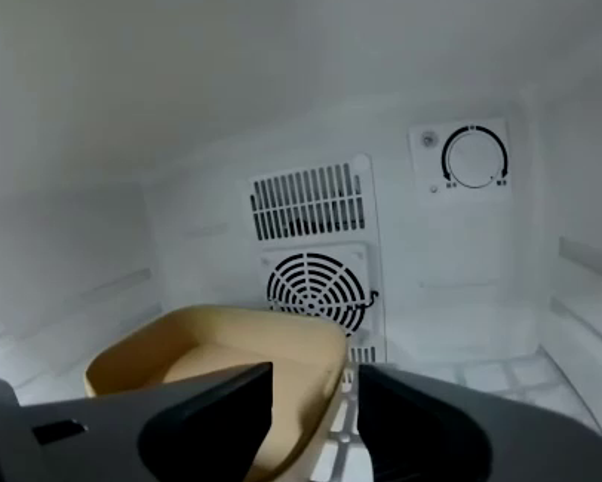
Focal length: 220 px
Using depth, how far is the spot at (503, 122) from the spot at (482, 346) (m)? Answer: 0.172 metres
What is the depth value of the spot at (441, 177) (m)? Answer: 0.132 metres
which is nearer, the spot at (482, 346) or the spot at (503, 122) Answer: the spot at (503, 122)
Is it more than 0.28 metres from the camera to the spot at (325, 165)? True or false? Answer: false
whats closer to the camera the spot at (258, 196) or the spot at (151, 184) Answer: the spot at (258, 196)
Find out if the spot at (267, 144) is farther than 0.088 metres from the camera
True or false? Answer: true
how far apart the spot at (441, 177) and the spot at (267, 144)
In m, please. Answer: 0.128 metres
